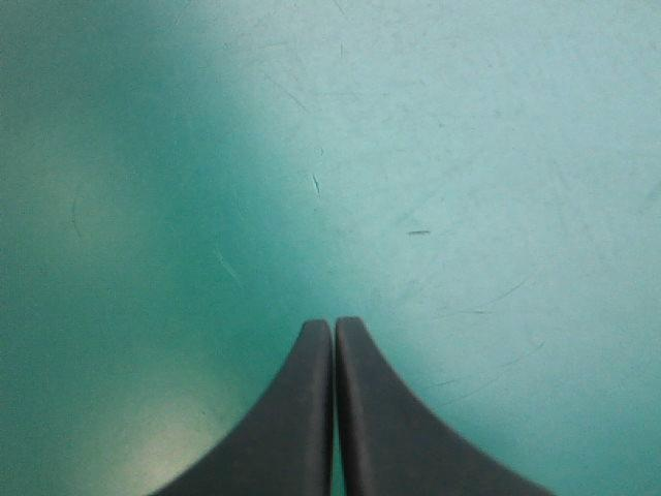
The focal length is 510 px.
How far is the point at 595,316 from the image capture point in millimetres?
207

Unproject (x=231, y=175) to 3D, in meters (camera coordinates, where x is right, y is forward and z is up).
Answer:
(-0.044, 0.235, 0.022)

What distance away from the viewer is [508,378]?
204 millimetres

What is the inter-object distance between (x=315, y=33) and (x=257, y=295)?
0.427 ft

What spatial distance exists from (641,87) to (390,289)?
0.14m

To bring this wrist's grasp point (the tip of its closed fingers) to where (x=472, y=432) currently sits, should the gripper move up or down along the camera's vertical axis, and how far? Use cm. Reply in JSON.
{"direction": "down", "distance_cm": 5.0}

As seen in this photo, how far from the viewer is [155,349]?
0.713 ft

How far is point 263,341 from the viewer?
215mm

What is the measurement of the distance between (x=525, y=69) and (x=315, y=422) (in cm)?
21.2

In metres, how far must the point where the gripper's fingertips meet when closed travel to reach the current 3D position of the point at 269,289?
0.10

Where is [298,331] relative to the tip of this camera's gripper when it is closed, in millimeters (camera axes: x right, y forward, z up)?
(-13, 94, -14)

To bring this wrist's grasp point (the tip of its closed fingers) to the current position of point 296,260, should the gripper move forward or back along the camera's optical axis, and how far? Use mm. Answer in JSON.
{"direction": "forward", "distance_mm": 102}

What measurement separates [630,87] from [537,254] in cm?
9.0

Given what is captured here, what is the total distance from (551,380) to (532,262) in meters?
0.05

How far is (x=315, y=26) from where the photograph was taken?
252 millimetres

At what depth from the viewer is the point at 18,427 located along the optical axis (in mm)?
214

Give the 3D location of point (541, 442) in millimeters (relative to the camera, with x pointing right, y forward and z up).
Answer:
(82, 197, -84)

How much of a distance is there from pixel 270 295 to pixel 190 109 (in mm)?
99

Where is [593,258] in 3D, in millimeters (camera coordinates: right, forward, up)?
(110, 213, -15)

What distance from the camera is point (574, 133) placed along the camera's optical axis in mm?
228

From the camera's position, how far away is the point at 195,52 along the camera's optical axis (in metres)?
0.25

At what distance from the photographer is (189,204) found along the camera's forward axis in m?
0.23
